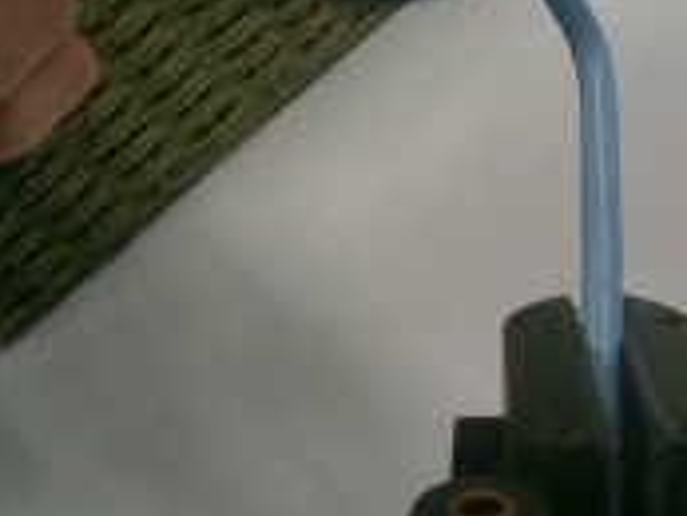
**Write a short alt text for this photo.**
A dark gripper grasps a bent light-blue rod above a pale surface, with a green textured item in the corner.

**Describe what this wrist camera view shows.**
A dark gripper at the lower right holds a thin light-blue rod that bends near the top of the view. Behind it is a plain pale surface, with a green woven or knitted-looking item across the upper left corner. Something skin-toned, possibly part of a hand, rests over the green item.

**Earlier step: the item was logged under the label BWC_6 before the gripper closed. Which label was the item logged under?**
The item was logged under the label BWC_6.

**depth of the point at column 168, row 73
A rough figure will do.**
About 32 centimetres.

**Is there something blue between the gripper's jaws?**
Yes, a thin blue rod.

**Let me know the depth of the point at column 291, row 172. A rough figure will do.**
About 33 centimetres.

